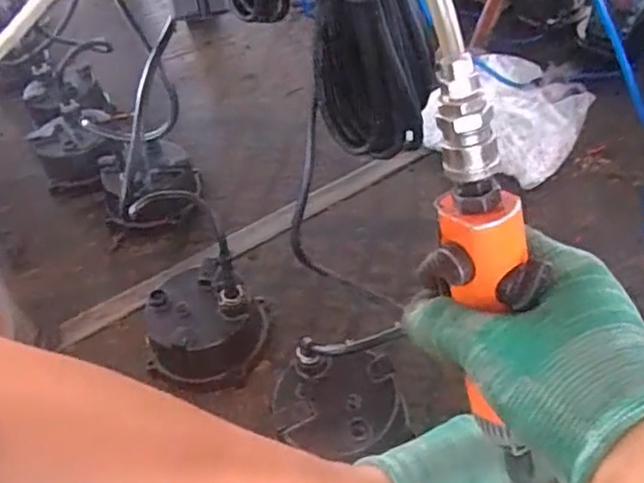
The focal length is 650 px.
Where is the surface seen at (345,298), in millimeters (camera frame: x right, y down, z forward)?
(26, 64, 730)

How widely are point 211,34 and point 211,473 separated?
955mm

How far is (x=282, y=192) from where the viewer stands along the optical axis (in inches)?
34.22

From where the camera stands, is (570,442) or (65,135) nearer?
(570,442)

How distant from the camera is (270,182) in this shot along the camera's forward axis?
0.899 metres

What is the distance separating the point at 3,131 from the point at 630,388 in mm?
1060

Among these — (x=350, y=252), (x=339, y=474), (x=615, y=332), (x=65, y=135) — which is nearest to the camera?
(x=615, y=332)

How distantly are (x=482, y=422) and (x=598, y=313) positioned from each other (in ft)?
0.329

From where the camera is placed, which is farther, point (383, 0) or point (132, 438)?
point (383, 0)

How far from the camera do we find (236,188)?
90.2 cm

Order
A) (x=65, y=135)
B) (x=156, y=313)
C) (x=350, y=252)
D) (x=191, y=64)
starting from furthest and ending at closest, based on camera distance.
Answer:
(x=191, y=64)
(x=65, y=135)
(x=350, y=252)
(x=156, y=313)

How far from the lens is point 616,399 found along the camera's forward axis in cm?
24.0

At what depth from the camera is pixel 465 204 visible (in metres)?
0.278

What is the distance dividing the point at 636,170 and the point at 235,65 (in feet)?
2.217

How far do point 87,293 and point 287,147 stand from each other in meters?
0.341

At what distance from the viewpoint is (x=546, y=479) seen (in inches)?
15.91

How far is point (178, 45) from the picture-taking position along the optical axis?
115.1 centimetres

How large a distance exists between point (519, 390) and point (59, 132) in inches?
31.12

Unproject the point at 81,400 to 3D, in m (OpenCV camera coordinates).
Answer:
(-0.114, 0.075, 0.308)

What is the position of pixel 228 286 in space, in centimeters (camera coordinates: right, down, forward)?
(-9.3, 4.5, 65.1)

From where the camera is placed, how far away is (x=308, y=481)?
353 mm

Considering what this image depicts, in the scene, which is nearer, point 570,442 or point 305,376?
point 570,442

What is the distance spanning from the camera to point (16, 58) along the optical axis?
100.6 cm
